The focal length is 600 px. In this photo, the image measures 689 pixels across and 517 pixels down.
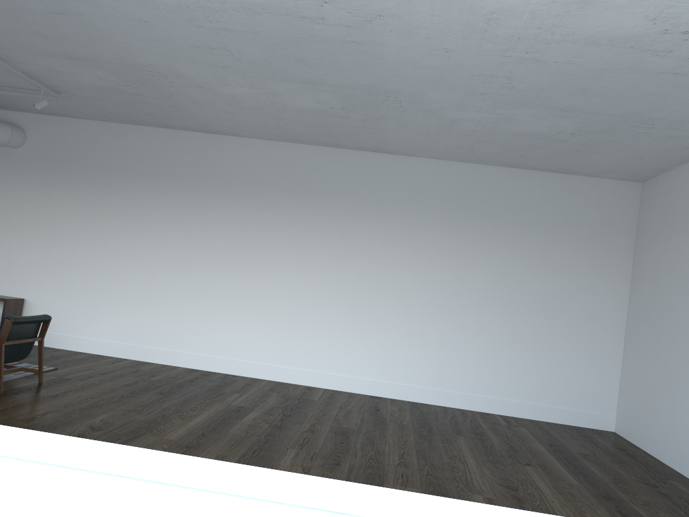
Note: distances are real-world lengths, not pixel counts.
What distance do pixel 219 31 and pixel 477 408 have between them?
5.52 m

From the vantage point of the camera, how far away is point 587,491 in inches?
189

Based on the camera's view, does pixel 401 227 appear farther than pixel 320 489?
Yes

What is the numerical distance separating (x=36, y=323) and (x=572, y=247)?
6.37 metres

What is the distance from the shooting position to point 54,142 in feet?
27.7

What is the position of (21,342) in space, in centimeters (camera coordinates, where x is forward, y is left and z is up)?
(573, 310, -81)

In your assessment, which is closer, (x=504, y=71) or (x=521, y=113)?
(x=504, y=71)

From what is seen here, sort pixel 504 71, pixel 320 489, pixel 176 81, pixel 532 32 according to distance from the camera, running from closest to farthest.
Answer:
pixel 320 489, pixel 532 32, pixel 504 71, pixel 176 81

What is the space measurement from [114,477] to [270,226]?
18.9 feet

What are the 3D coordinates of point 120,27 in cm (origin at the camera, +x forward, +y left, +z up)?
(488, 183, 188)

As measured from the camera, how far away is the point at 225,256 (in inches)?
320

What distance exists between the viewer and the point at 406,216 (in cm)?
797

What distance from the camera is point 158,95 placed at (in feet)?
22.1

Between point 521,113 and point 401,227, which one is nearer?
point 521,113

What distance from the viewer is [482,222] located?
7.89 metres

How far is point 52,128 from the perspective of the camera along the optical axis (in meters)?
8.45

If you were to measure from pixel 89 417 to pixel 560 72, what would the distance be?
4.72m

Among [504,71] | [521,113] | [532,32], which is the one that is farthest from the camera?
[521,113]

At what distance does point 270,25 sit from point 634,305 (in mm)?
5681

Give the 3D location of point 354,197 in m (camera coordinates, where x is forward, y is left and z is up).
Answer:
(8.04, -0.14, 0.82)

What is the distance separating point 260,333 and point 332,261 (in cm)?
137

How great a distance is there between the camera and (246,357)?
8034 mm

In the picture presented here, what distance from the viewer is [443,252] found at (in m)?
7.91
